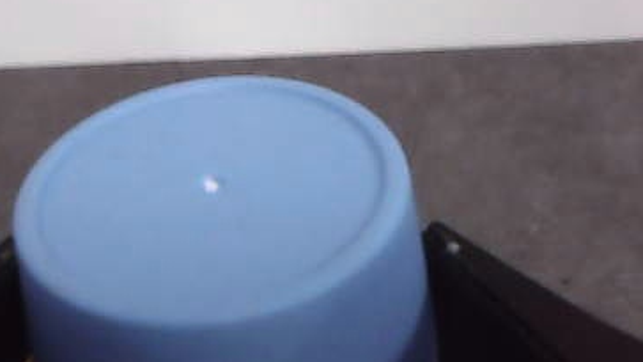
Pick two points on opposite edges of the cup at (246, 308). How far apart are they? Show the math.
True size: about 5.2 cm
Edges: (33, 342), (425, 281)
Size in the image = sqrt((425 - 33)^2 + (342 - 281)^2) = 397 px
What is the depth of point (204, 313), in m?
0.091
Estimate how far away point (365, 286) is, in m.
0.096
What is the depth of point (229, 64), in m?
0.669
